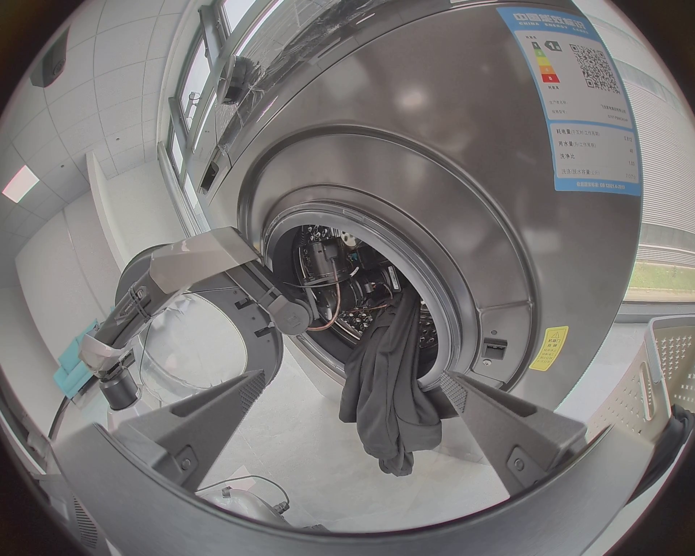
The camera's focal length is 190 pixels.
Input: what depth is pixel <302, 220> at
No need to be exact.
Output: That's 0.20 m.
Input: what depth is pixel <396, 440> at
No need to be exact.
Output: That's 0.25 m.
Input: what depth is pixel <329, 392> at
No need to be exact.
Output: That's 0.54 m.
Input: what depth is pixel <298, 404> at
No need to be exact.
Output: That's 0.64 m.
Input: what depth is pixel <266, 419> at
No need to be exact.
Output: That's 0.60 m.
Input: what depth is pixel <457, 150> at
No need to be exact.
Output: That's 0.08 m.
